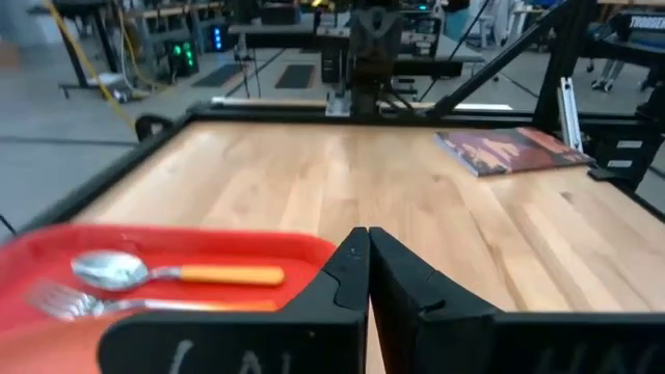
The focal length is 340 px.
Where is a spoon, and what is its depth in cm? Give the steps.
Pixel: (111, 270)
Endpoints: (73, 270), (283, 270)
Size in the image = 283 - 73 = 210 px
Actual size ≈ 19.4 cm
Distance from the camera = focal length * actual size / size in the image = 340 * 19.4 / 210 = 31.4 cm
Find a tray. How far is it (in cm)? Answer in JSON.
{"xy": [35, 258], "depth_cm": 34.5}
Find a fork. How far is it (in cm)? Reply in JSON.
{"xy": [65, 302], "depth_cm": 30.5}
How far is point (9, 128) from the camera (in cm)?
333.1
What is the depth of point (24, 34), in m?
5.101
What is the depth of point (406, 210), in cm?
44.2
